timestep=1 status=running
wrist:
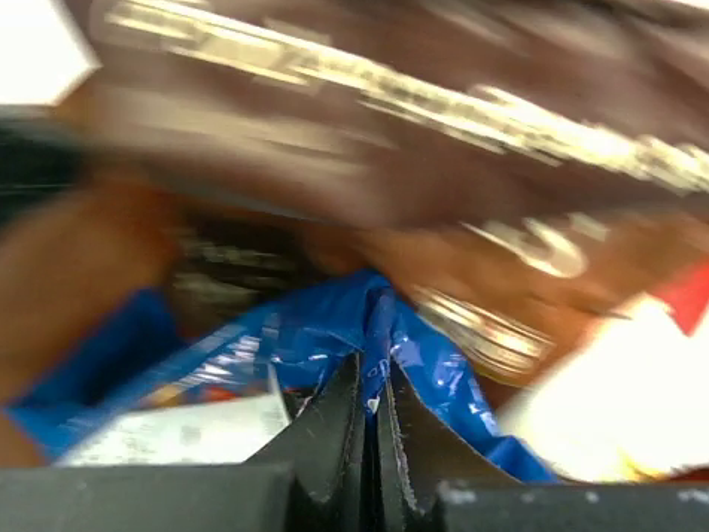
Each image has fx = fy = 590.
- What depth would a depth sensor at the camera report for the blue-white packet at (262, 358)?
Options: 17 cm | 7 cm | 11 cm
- 17 cm
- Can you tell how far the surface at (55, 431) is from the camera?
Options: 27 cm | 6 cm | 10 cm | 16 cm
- 16 cm
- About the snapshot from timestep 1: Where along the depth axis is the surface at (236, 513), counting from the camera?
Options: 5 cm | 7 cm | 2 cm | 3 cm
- 3 cm
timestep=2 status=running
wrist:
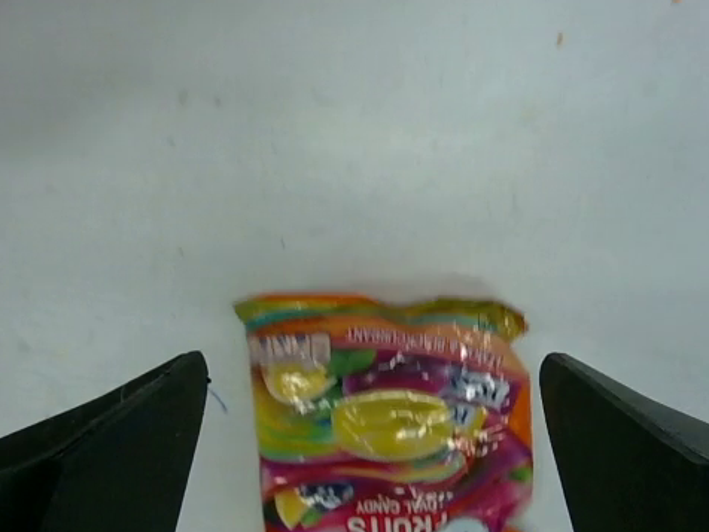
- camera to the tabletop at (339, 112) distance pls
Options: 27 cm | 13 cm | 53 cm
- 27 cm
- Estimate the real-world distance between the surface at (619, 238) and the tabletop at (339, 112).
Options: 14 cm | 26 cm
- 14 cm
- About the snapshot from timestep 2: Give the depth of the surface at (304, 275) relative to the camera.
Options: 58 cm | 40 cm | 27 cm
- 27 cm
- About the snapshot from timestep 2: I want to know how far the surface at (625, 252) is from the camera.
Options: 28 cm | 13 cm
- 28 cm
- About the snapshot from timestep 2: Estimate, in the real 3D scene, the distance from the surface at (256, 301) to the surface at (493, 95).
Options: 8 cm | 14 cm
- 14 cm
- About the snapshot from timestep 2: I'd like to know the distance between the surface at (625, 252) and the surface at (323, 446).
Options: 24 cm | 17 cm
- 17 cm
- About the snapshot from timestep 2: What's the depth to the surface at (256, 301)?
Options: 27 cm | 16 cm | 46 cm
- 27 cm
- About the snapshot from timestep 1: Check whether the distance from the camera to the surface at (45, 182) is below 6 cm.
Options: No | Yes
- No
